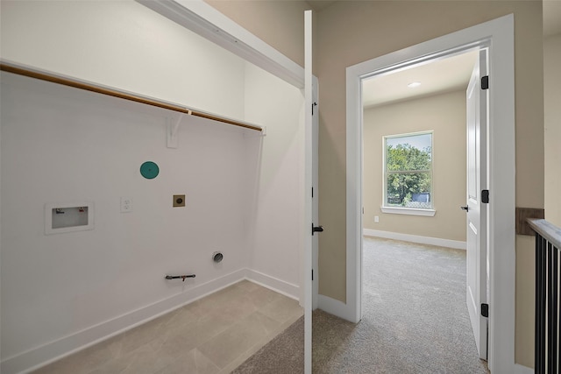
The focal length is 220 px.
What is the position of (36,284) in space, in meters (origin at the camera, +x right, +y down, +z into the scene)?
(-1.60, 0.64, 1.46)

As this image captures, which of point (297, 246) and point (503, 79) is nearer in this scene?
point (503, 79)

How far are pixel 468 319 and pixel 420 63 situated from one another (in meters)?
2.17

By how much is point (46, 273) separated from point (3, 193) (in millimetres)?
577

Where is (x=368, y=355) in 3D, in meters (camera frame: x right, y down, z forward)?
(0.61, 1.16, 1.53)

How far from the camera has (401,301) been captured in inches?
87.3

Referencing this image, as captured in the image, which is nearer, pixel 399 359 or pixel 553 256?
pixel 553 256

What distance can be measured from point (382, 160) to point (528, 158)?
3.60m

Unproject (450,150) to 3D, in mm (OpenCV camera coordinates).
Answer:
(3081, -669, 4031)

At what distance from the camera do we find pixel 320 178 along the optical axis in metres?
2.09

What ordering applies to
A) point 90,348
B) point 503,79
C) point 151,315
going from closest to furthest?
point 503,79 → point 90,348 → point 151,315

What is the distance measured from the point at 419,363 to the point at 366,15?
8.52 feet

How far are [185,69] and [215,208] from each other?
4.80 feet

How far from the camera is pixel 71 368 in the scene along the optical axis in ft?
4.71

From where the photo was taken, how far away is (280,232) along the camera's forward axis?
2453mm

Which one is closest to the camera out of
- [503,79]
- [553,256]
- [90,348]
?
[553,256]

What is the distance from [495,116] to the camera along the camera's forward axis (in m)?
1.33

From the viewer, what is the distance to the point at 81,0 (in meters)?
1.59

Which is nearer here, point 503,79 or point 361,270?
point 503,79

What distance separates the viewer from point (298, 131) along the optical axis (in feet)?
7.48

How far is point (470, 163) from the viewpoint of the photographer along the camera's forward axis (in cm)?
194

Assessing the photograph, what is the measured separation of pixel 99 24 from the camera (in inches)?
66.2

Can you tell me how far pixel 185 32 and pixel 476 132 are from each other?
271cm
